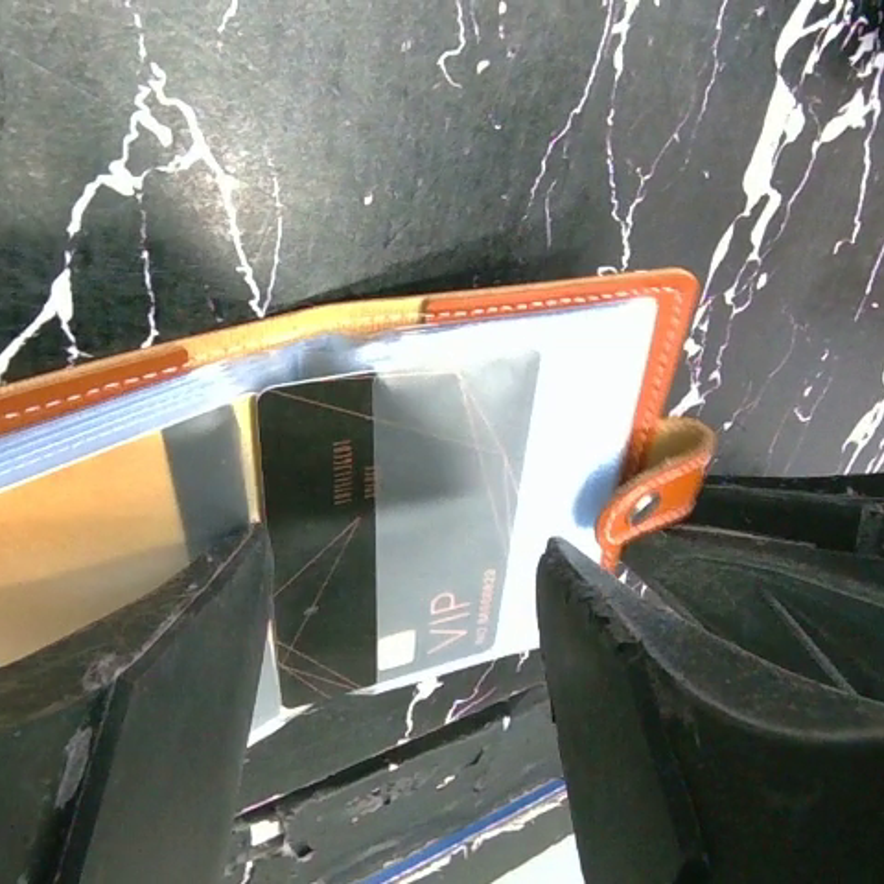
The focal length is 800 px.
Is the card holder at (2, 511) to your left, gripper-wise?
Yes.
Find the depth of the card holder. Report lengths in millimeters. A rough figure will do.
Approx. 114 millimetres.
